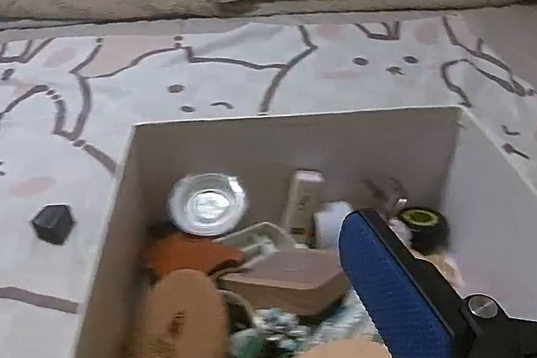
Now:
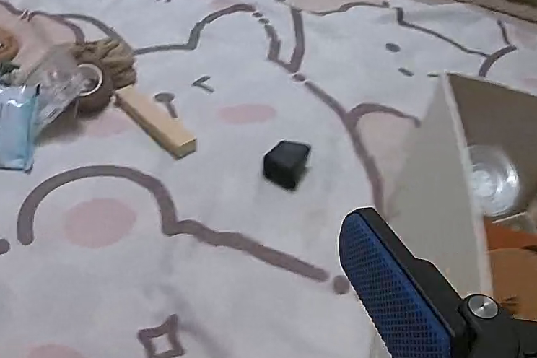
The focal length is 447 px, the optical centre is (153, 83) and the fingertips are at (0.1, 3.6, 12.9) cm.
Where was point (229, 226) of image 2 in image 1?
[6, 282]
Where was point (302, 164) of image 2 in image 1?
[65, 221]
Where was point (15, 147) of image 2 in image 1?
out of view
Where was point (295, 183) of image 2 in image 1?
[62, 238]
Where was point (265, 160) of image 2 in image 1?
[34, 225]
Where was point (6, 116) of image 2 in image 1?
out of view
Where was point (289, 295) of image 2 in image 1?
[50, 327]
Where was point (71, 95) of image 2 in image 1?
out of view
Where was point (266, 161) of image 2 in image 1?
[35, 225]
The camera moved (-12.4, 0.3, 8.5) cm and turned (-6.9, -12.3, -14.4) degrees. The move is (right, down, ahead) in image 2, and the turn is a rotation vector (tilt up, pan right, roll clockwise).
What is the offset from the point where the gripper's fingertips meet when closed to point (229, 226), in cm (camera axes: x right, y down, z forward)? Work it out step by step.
Match in image 1: (6, 282)
Lens distortion: too large to triangulate
Depth by eye ≈ 27.0 cm
Right of the camera ≈ 4.8 cm
Down from the camera ≈ 9.0 cm
From the fingertips = (right, down, depth) - fingertips = (4.8, 9.0, 27.0) - (0.1, 3.6, 12.9) = (4.7, 5.4, 14.1) cm
Is that point where the fingertips would close? no
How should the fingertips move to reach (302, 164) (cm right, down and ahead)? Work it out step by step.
Match in image 1: (65, 221)
Lens distortion: too large to triangulate
Depth by eye ≈ 30.2 cm
Right of the camera ≈ 10.6 cm
Down from the camera ≈ 5.7 cm
From the fingertips = (right, down, depth) - fingertips = (10.6, 5.7, 30.2) - (0.1, 3.6, 12.9) = (10.5, 2.1, 17.3) cm
Is that point where the fingertips would close? no
